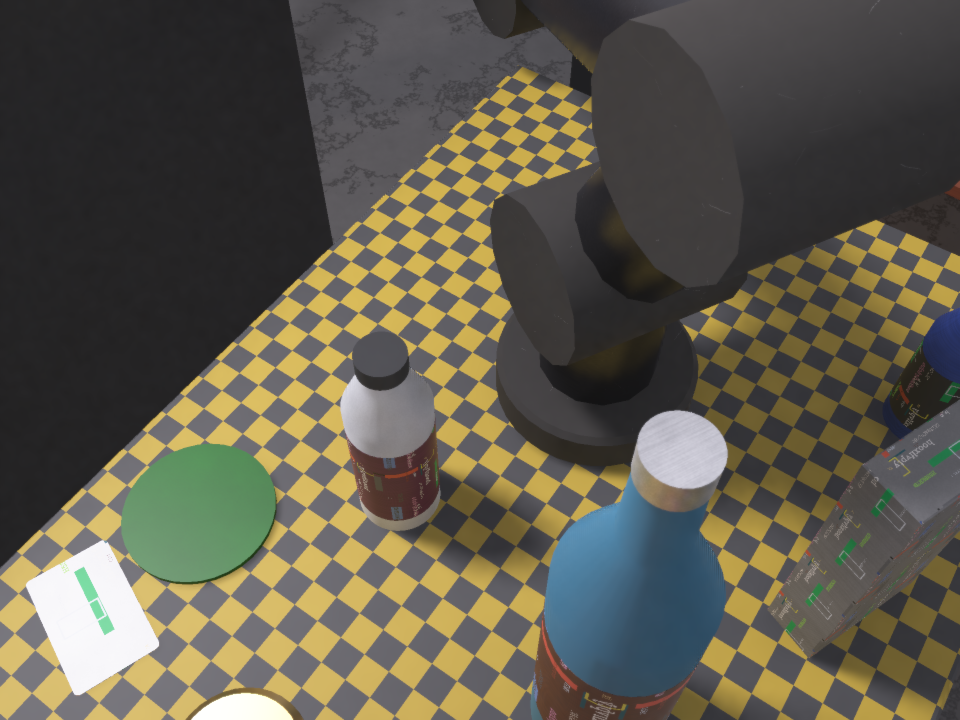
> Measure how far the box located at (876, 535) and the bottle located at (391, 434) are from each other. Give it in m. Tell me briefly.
The distance is about 0.254 m.
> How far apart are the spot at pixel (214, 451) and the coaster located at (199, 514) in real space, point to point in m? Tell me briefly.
~0.047 m
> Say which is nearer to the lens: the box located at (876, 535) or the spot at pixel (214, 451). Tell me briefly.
Pretty sure it's the box located at (876, 535).
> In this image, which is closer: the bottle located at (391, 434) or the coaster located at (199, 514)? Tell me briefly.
I'd say the bottle.
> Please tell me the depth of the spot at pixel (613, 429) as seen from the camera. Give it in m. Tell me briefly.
Maybe 0.640 m.
